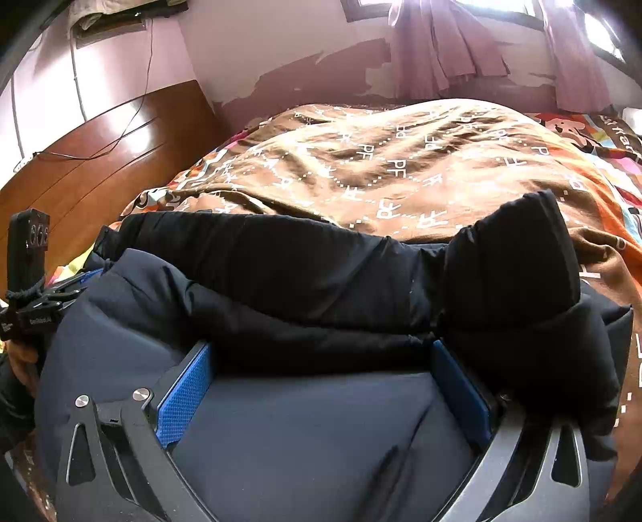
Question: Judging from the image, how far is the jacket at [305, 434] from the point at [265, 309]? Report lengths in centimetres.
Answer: That's roughly 6cm.

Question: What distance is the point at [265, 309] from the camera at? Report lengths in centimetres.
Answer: That's 11cm.

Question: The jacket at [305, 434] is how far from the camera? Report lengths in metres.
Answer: It's about 0.07m away.

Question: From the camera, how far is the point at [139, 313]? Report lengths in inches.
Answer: Maybe 4in.

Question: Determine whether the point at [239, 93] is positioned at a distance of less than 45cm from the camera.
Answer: nope

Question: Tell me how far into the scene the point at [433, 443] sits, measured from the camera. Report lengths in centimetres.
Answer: I'd say 6cm.

